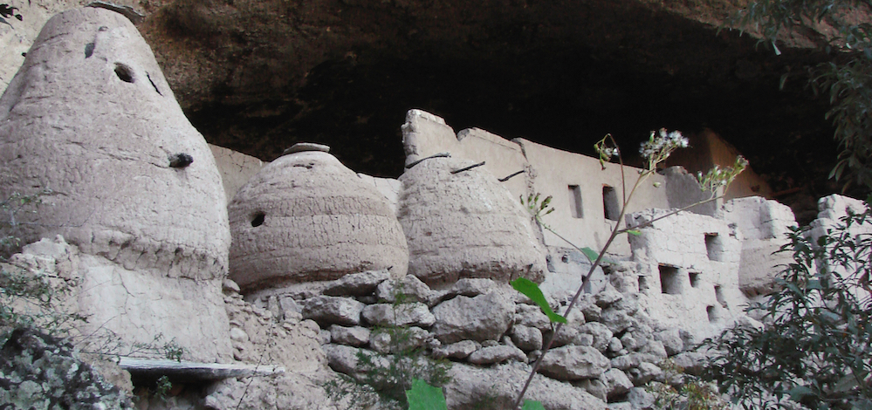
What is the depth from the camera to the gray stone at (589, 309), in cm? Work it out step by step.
Edge pixels: (581, 296), (598, 321)
Physical span across the line of sight ≈ 23.7 cm
Span in pixels = sqrt((598 - 581)^2 + (321 - 296)^2) = 30 px
Focal length ≈ 850 px
Distance = focal length * physical span / span in pixels = 850 * 23.7 / 30 = 671.5 cm
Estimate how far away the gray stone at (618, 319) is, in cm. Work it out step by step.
Edge pixels: (600, 320), (631, 320)
Physical span across the line of sight ≈ 24.8 cm
Span in pixels = 631 - 600 = 31 px
Distance = focal length * physical span / span in pixels = 850 * 24.8 / 31 = 680.0 cm
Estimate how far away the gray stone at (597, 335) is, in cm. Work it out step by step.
Edge pixels: (582, 325), (606, 349)
Physical span across the line of sight ≈ 25.6 cm
Span in pixels = sqrt((606 - 582)^2 + (349 - 325)^2) = 34 px
Distance = focal length * physical span / span in pixels = 850 * 25.6 / 34 = 640.0 cm
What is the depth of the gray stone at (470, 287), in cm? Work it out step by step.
Edge pixels: (450, 287), (498, 287)
Physical span across the line of sight ≈ 33.1 cm
Span in pixels = 498 - 450 = 48 px
Distance = focal length * physical span / span in pixels = 850 * 33.1 / 48 = 586.1 cm
